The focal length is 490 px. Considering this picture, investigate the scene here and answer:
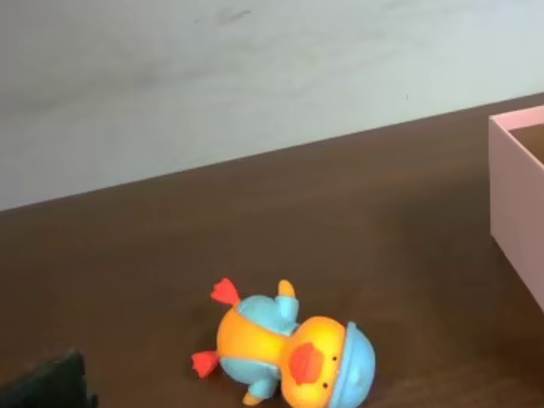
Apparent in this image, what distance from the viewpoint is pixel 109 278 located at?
1.533 ft

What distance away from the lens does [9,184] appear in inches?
26.03

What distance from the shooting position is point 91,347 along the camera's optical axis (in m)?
0.388

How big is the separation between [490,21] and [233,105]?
0.325 meters

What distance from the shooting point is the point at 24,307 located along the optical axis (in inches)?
18.18

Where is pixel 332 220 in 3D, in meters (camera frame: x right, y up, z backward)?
(0.058, -0.015, -0.455)

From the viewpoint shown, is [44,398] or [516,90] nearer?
[44,398]

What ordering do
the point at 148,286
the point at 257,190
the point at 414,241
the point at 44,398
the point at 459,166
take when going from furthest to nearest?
the point at 257,190, the point at 459,166, the point at 148,286, the point at 414,241, the point at 44,398

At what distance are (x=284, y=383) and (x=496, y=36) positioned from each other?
494 mm

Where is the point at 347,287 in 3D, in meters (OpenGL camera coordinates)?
(0.058, -0.064, -0.367)

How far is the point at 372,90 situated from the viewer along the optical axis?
23.36 inches

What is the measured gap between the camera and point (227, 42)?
569mm

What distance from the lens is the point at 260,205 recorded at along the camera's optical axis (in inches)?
20.24

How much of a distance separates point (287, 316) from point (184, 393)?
0.294 feet

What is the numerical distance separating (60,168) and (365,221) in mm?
414

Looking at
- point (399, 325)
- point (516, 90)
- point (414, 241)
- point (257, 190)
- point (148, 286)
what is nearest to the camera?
point (399, 325)

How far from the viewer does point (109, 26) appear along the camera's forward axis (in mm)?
563

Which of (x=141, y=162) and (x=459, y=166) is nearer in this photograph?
(x=459, y=166)

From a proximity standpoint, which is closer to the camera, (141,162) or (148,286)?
(148,286)

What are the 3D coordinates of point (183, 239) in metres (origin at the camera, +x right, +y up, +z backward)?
(-0.086, -0.035, -0.493)

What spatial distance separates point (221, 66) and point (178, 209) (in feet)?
0.579

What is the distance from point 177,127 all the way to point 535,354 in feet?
1.574

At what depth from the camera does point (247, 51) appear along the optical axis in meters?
0.573
